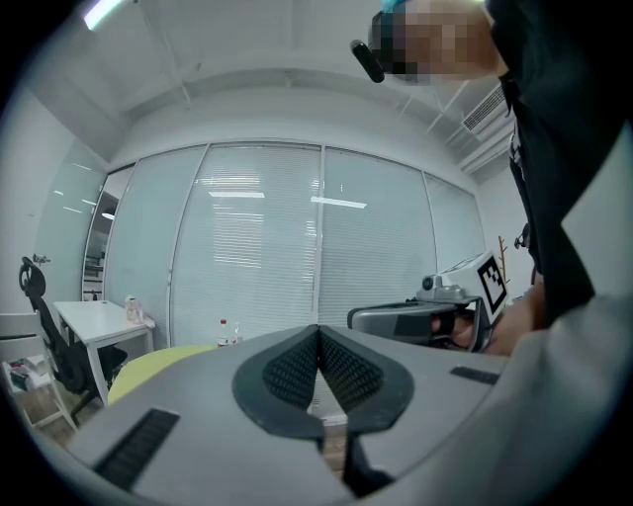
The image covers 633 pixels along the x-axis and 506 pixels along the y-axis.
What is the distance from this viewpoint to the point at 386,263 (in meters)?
1.059

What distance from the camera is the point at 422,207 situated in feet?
3.950

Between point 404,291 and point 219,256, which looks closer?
point 219,256

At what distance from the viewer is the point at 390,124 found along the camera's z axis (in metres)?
1.381

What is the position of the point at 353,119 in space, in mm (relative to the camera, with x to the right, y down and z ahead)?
(410, -1489, 1308)

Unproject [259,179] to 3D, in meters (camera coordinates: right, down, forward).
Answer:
(-0.450, -0.578, 1.067)

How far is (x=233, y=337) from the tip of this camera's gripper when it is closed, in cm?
85.6

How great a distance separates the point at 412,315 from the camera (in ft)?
0.399

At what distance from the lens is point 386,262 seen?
1.061 meters

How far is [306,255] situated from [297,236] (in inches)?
5.75

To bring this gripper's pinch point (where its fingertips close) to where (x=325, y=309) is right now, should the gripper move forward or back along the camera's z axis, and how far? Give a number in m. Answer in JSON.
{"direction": "forward", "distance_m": 0.844}

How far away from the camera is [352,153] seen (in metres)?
1.211

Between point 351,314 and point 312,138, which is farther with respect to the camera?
point 312,138

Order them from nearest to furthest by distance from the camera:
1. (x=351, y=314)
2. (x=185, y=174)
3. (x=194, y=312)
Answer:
(x=351, y=314) < (x=194, y=312) < (x=185, y=174)

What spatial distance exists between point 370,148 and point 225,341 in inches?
76.06

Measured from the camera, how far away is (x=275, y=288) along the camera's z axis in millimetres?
957

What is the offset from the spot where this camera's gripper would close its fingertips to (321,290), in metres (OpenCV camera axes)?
(0.027, 0.198, 0.864)

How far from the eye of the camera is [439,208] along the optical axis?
1239 mm

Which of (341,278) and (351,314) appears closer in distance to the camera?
(351,314)

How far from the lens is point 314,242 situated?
3.396 ft

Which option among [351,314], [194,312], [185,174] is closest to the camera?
[351,314]

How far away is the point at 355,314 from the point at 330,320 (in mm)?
898

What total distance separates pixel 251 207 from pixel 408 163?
157.0 centimetres

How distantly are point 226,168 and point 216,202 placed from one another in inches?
12.82

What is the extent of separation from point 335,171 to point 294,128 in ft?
2.071

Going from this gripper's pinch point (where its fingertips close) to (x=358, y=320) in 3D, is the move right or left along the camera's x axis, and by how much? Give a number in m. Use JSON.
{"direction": "right", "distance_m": 0.033}

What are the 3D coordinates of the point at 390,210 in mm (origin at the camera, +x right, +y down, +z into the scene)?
(610, -346, 1144)
